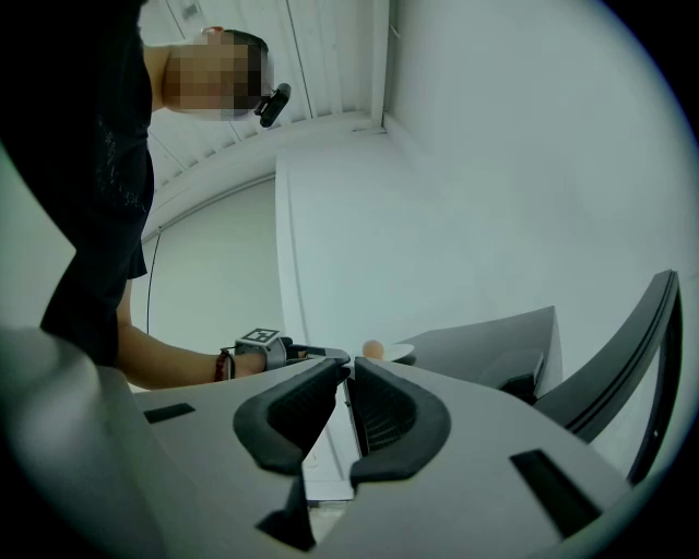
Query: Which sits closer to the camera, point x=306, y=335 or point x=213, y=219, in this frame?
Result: Point x=306, y=335.
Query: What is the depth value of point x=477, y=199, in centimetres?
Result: About 61.5 centimeters.
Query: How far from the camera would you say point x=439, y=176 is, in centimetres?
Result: About 81.1 centimeters.
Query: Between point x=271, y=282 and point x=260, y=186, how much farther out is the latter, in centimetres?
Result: About 25.8 centimeters.
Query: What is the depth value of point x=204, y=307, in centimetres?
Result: About 101.3 centimeters.
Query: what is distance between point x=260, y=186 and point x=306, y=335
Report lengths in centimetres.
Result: About 138.0 centimeters.
